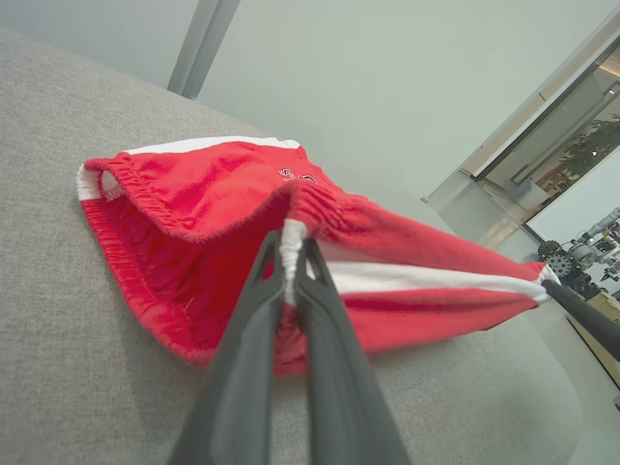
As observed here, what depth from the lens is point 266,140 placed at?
0.385m

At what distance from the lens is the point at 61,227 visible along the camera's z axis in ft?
0.533

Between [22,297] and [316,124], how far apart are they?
2.649 ft

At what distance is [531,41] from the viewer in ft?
3.031

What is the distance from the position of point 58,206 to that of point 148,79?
57.3cm

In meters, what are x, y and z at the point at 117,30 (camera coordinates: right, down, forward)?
(-0.358, -0.381, 0.531)

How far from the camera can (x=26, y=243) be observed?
0.146 meters

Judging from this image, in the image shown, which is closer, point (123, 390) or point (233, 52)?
point (123, 390)

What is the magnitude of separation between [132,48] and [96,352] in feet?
2.113

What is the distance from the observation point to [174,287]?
6.70 inches

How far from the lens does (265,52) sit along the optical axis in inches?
26.45

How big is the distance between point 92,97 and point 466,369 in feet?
1.429

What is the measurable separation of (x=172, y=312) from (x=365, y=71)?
807 millimetres

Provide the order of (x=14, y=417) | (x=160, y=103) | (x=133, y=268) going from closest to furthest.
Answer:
(x=14, y=417)
(x=133, y=268)
(x=160, y=103)

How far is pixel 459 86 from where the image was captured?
0.948 metres

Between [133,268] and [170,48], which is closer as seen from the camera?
[133,268]

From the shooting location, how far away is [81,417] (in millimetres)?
122

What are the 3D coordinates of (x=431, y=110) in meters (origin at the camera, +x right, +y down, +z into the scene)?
(0.375, -0.377, 0.977)

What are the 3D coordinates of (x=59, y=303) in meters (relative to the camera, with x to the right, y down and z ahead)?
(-0.120, 0.034, 0.140)

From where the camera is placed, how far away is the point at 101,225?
0.176 meters

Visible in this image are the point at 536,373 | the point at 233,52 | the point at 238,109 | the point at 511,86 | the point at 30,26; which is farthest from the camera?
the point at 511,86

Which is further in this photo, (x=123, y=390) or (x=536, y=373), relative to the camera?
(x=536, y=373)

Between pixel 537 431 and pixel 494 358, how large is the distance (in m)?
0.075
